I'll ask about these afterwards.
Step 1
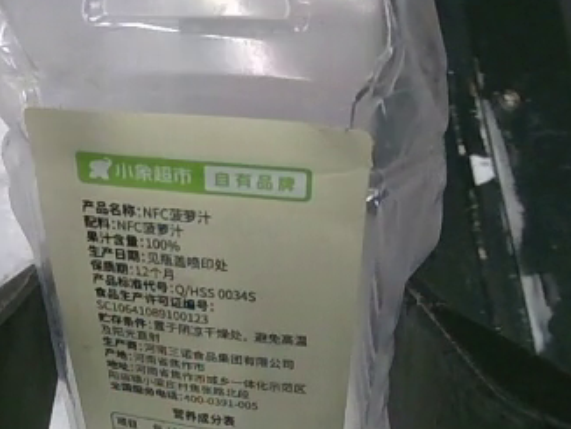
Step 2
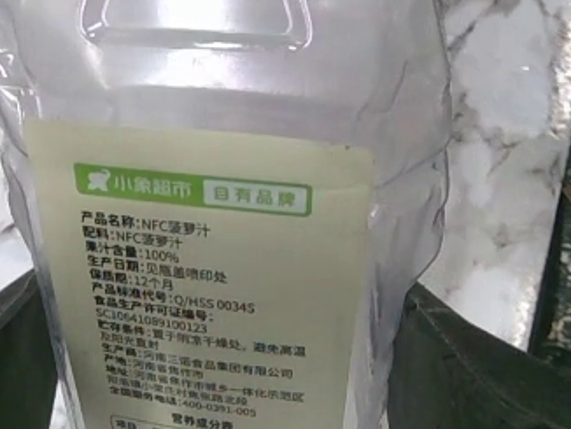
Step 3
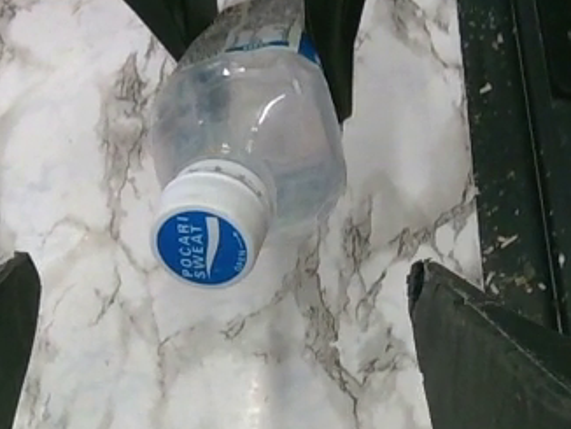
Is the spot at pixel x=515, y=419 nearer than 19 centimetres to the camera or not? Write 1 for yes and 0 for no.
1
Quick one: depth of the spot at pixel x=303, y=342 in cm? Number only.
34
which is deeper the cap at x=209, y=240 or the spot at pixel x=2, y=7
spot at pixel x=2, y=7
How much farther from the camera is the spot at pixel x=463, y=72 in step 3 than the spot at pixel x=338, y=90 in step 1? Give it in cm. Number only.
32
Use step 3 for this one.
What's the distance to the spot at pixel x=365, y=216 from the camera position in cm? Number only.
37
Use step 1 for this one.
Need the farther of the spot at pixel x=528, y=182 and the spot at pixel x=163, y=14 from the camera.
spot at pixel x=528, y=182
